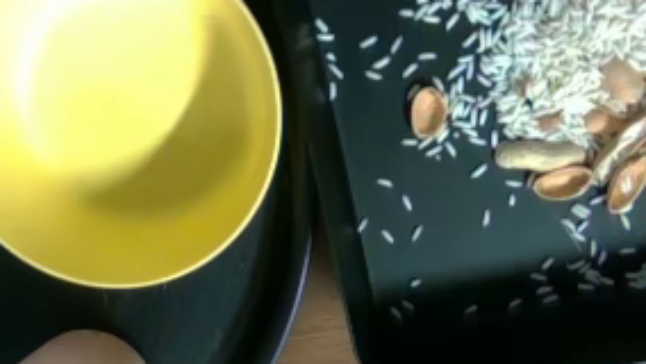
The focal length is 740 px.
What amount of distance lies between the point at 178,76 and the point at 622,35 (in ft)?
0.51

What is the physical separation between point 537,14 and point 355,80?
67mm

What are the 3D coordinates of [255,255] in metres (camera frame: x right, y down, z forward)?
(-0.028, 0.030, 0.299)

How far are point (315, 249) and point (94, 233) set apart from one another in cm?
8.9

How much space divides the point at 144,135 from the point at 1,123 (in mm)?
55

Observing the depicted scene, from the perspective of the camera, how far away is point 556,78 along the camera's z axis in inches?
11.18

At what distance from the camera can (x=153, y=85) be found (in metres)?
0.28

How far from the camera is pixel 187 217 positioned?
0.28 meters

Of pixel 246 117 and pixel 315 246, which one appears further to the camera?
pixel 315 246

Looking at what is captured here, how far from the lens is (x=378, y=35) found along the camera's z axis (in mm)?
284

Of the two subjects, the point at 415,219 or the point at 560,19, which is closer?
the point at 560,19

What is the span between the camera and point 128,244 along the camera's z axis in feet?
0.91

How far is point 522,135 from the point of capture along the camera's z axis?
0.959 ft

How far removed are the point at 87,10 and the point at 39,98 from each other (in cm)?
3.9

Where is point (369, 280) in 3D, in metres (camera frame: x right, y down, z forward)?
(0.018, 0.041, 0.307)

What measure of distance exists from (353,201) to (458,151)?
0.04 meters

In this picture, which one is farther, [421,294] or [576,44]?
[421,294]

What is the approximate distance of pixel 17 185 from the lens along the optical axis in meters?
0.27

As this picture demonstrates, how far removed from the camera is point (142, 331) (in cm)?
31.1

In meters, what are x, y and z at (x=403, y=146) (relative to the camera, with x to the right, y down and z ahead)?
(0.030, -0.013, 0.294)

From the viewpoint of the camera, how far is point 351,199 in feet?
0.99
